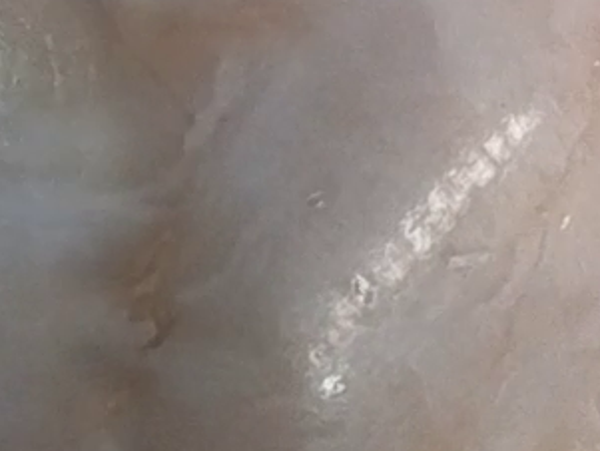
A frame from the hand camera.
Input: Can you estimate how far the surface at <569, 58> is from the surface at <246, 28>?
Output: 4.8 cm
Input: distance camera the surface at <585, 188>
Output: 10.1 cm
Input: how far away is the surface at <453, 314> from the camera in this shot
Output: 9.9 cm
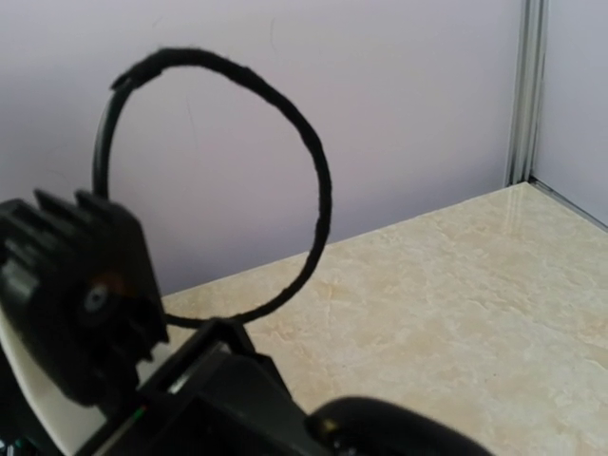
Input: Can you estimate how far the surface at <181, 279> is from the surface at <513, 313>?
Output: 44.4 cm
Input: distance camera the surface at <181, 279>
Output: 68.3 cm
Input: how far away is the surface at <443, 81> from the camera in this shot
Output: 68.4 cm
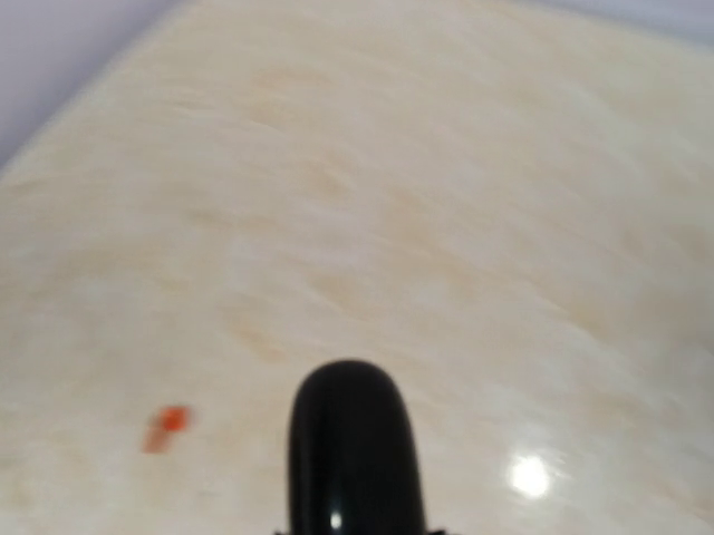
Input: Can you estimate how far the surface at <307, 134> is from the surface at <594, 378>?
Output: 27.5 cm
Input: distance camera the surface at <281, 95>
Output: 46.7 cm
Input: how far away is the surface at <594, 378> from the camera in this shot
Output: 24.5 cm
